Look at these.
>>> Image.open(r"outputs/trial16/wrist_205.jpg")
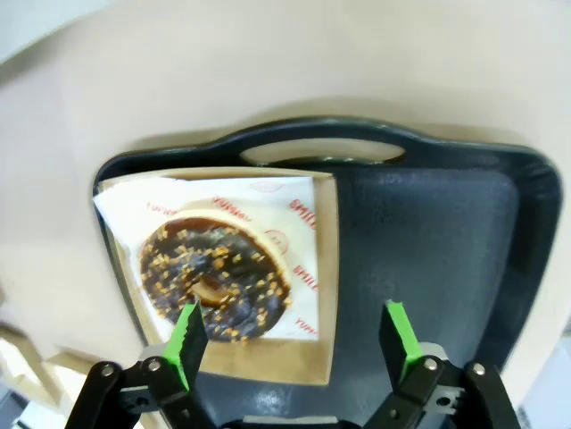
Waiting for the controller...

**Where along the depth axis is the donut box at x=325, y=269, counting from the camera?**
175 millimetres.

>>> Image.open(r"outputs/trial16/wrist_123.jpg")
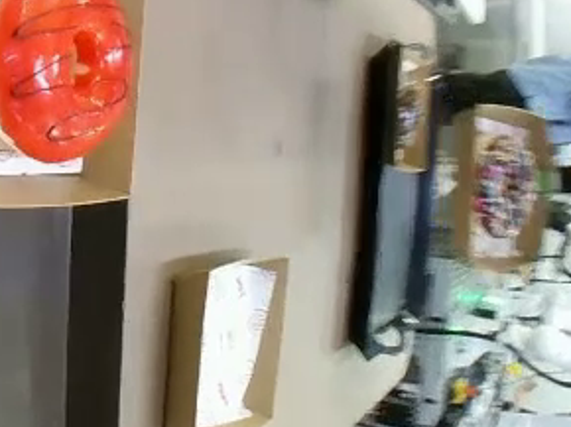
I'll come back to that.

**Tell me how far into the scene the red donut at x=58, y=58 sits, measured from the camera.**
297 millimetres from the camera.

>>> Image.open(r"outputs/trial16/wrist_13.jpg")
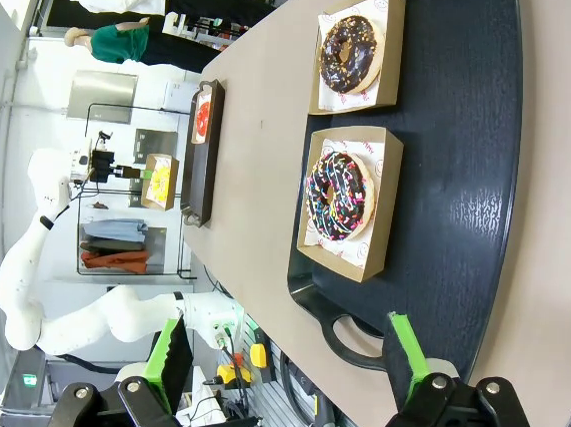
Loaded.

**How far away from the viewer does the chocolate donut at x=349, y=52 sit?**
About 364 millimetres from the camera.

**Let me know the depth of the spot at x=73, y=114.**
That's 3696 millimetres.

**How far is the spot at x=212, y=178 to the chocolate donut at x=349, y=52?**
Somewhere around 593 millimetres.

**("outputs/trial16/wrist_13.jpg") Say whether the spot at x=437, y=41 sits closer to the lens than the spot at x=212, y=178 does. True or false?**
true

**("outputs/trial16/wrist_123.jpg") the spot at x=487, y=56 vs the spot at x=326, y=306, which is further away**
It would be the spot at x=487, y=56.

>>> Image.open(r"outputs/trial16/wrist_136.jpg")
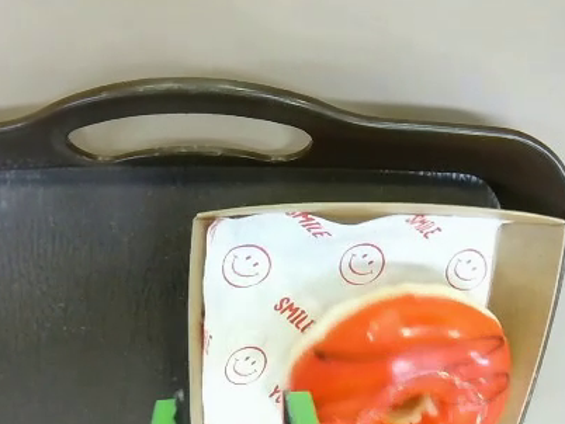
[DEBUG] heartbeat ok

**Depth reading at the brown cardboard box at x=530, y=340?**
Somewhere near 182 millimetres.

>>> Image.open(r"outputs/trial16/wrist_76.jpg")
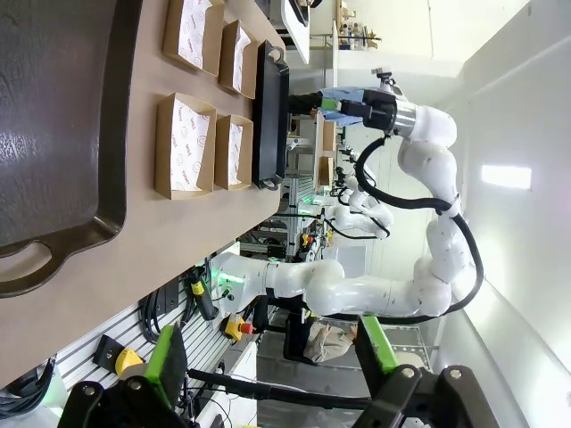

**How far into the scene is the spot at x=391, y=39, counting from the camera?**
4265 millimetres, roughly.

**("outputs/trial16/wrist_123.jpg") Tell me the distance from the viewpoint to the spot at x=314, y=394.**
Looks like 783 millimetres.

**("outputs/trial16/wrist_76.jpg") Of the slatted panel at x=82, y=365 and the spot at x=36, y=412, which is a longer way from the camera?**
The slatted panel at x=82, y=365 lies farther out.

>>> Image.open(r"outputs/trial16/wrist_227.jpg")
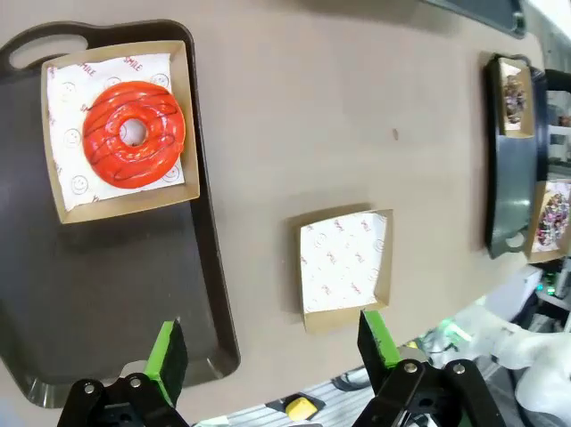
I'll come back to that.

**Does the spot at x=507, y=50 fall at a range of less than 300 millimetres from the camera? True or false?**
false

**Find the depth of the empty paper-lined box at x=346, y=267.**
Its depth is about 417 millimetres.

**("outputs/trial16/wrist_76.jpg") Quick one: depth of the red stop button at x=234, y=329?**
Approximately 1073 millimetres.

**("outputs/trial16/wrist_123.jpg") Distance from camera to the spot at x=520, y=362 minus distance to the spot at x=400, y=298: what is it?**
The spot at x=520, y=362 is farther by 1754 millimetres.

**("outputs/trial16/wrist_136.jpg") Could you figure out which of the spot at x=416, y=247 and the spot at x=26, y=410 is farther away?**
I'd go with the spot at x=26, y=410.

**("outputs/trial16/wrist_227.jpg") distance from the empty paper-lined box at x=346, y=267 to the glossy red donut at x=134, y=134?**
Around 302 millimetres, point to point.

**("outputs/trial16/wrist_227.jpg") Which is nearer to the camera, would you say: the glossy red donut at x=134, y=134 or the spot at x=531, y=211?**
That would be the glossy red donut at x=134, y=134.

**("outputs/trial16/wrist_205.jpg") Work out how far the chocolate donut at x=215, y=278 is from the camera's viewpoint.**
About 175 millimetres.

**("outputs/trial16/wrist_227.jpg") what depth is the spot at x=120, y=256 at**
Somewhere near 297 millimetres.

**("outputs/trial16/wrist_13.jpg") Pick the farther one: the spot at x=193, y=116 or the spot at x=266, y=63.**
The spot at x=193, y=116 lies farther out.

